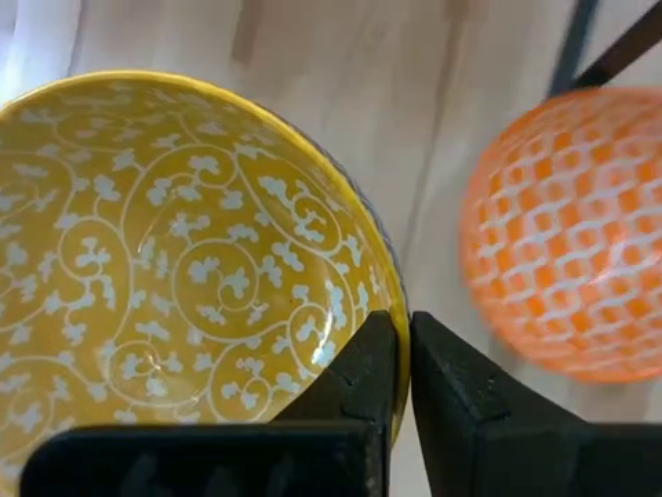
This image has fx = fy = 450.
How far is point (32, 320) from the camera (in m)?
0.130
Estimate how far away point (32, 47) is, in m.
0.262
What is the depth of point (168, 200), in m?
0.136
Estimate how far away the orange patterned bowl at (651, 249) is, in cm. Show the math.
Physical size ≈ 11.9 cm
Edge pixels: (616, 89), (616, 381)
Size in pixels = 381 − 89 = 292 px
Depth = focal length × physical size ÷ size in pixels = 450 × 11.9 ÷ 292 = 18.3 cm
